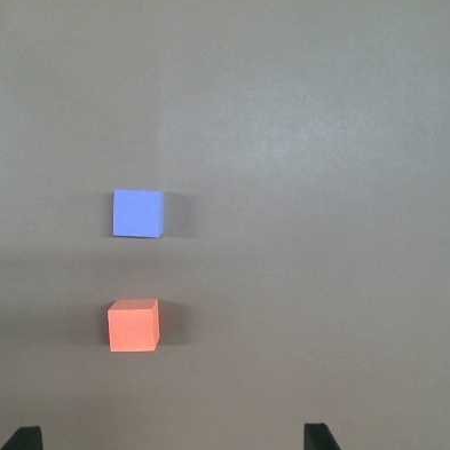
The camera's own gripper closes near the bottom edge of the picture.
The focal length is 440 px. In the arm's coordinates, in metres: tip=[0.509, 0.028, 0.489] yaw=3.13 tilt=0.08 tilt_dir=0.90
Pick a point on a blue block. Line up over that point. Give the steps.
Blue block: pixel (137, 208)
Going straight down, the gripper lands at: (208, 252)
Error right in the image ~ -0.089 m
Error up in the image ~ 0.067 m
Image right, in the arm's axes = (cos(yaw), sin(yaw)) = (cos(3.13), sin(3.13)) = (-1.000, 0.012)
Image up, in the arm's axes = (-sin(yaw), cos(yaw)) = (-0.012, -1.000)
Move = error right * image right + error up * image up = -0.089 * (-1.000, 0.012) + 0.067 * (-0.012, -1.000) = (0.088, -0.068) m
Target = tip + move = (0.509, 0.028) + (0.088, -0.068) = (0.597, -0.040) m
Length of the move = sqrt(0.088**2 + (-0.068)**2) = 0.111 m
Lined up before the move (within 0.02 m)? 0.111 >= 0.02, so no
